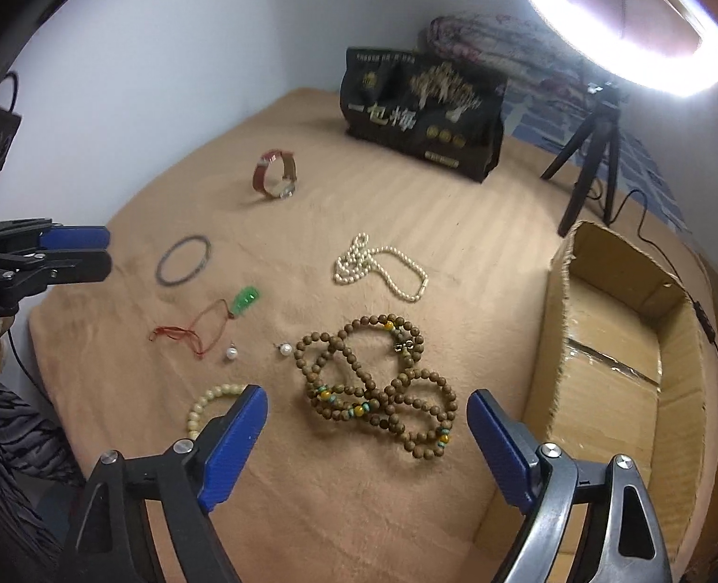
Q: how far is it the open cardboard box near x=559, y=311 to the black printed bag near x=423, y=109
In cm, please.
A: Straight line: 29.8 cm.
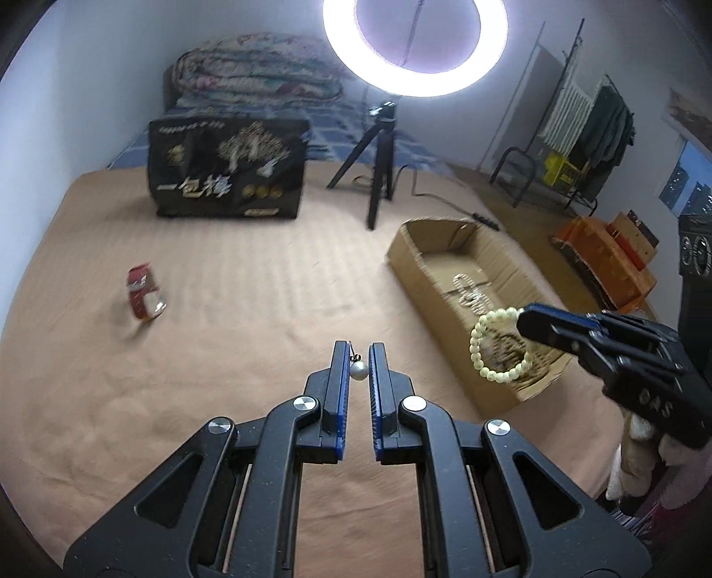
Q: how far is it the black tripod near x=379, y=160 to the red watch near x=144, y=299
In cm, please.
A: Straight line: 36.9 cm.
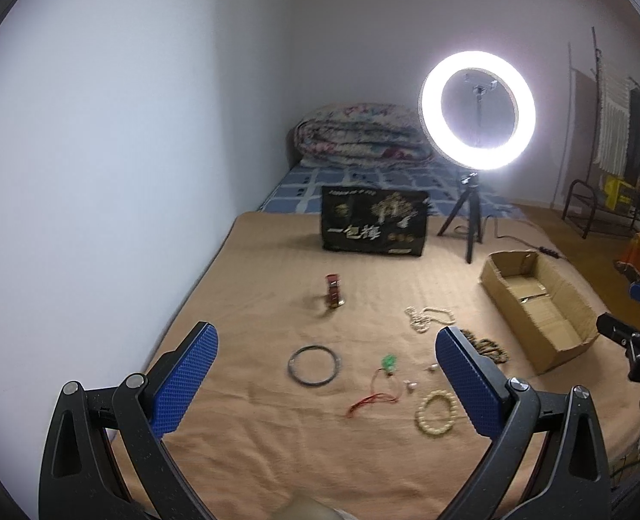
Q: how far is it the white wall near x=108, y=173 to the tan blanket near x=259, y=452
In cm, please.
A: Straight line: 41.4 cm.
